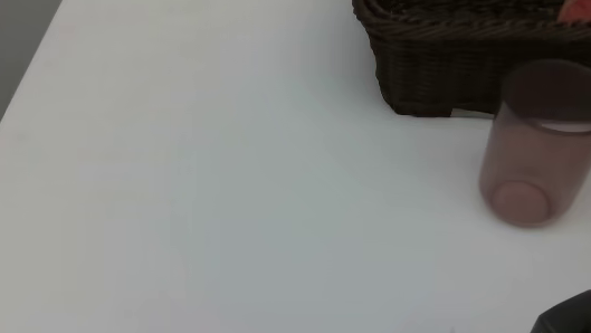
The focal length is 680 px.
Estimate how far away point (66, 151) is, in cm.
50.5
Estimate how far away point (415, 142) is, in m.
0.513
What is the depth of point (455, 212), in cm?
46.8
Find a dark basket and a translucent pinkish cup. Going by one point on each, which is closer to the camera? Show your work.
Dark basket: pixel (456, 8), depth: about 60.8 cm
Translucent pinkish cup: pixel (558, 112), depth: about 40.1 cm
Compare the depths: 40.1 < 60.8
Answer: translucent pinkish cup
